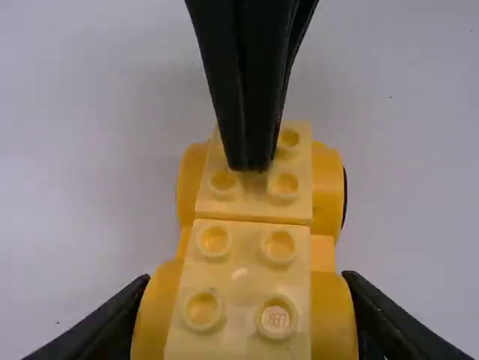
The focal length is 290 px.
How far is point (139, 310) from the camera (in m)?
0.068
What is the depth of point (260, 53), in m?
0.062
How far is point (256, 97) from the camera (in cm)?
6.9
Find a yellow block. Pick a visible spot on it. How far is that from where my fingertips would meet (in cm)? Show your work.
Where the fingertips would meet: at (247, 289), depth ≈ 9.5 cm
Yellow block: at (242, 307), depth ≈ 6.5 cm
Ahead = object depth − fingertip depth = 6.5 − 9.5 = -3.0 cm
Right of the fingertips ≈ -0.1 cm
Down from the fingertips ≈ -0.7 cm
Distance = √(ahead² + right² + down²) = √((-3.0)² + (-0.1)² + (-0.7)²) = 3.1 cm
